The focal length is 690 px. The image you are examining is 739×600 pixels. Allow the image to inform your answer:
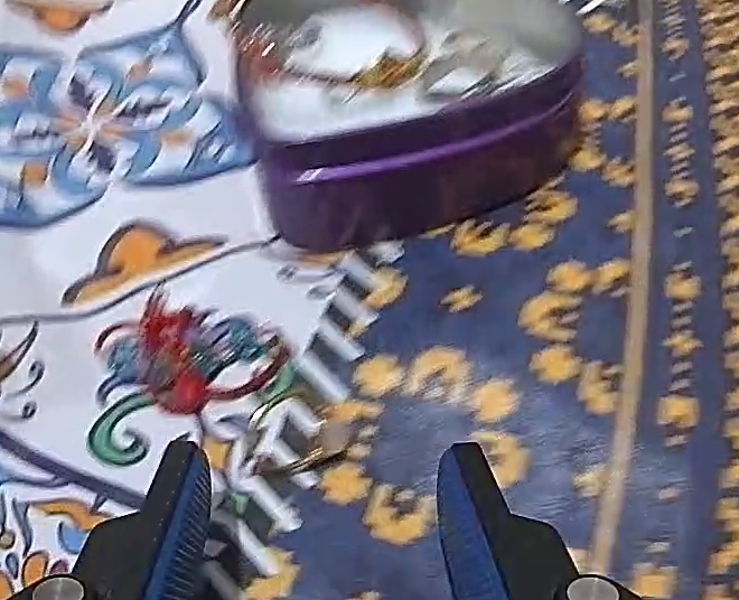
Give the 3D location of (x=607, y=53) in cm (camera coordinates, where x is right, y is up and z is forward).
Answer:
(8.2, 8.3, 21.6)

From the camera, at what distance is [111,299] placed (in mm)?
163

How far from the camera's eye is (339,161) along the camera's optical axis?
0.501 ft

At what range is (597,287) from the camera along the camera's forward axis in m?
0.158

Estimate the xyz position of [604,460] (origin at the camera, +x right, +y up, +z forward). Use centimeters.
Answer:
(4.8, -3.3, 13.3)

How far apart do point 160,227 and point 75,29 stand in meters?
0.110

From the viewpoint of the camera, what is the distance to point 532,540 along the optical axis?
0.093 meters

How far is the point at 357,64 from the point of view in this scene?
183 mm

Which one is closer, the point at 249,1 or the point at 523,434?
the point at 523,434

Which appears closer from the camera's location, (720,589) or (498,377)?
(720,589)

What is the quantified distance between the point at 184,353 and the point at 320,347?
0.032 m

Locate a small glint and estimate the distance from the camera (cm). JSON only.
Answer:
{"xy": [333, 444], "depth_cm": 14.1}

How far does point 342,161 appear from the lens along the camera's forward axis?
153mm

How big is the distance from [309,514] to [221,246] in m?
0.075

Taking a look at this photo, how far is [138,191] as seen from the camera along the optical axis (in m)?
0.184

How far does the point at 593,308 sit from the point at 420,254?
0.044 m

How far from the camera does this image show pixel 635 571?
4.71 inches

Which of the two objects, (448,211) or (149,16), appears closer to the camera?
(448,211)
